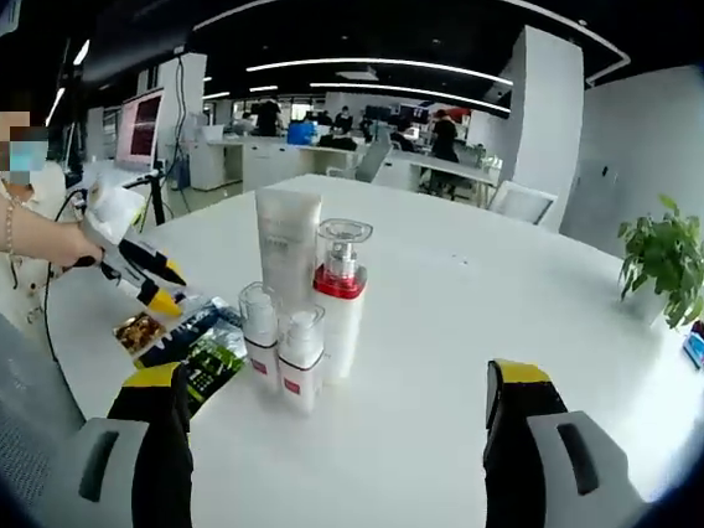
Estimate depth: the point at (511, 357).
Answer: 30cm
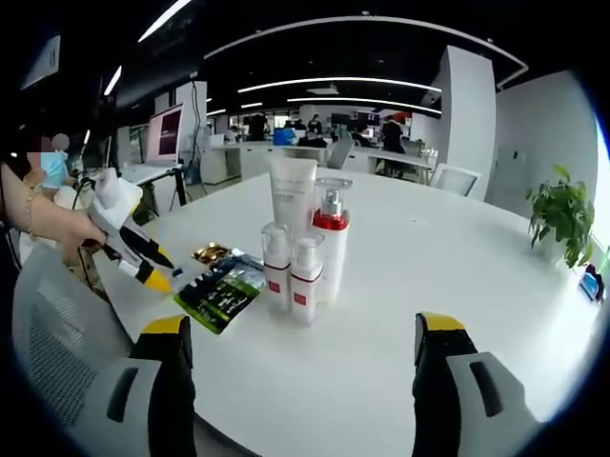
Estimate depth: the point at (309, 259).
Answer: 19cm
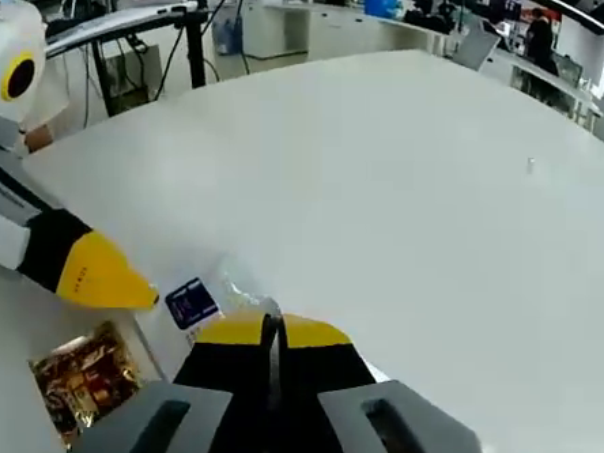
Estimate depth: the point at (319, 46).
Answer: 235cm
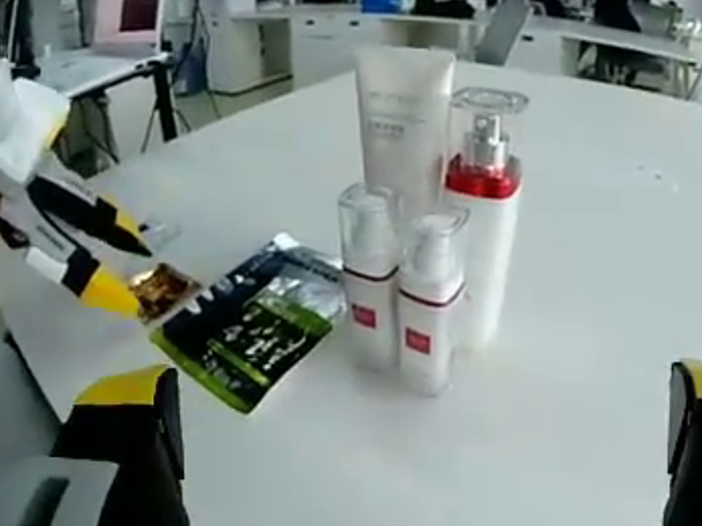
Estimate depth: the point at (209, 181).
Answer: 52cm
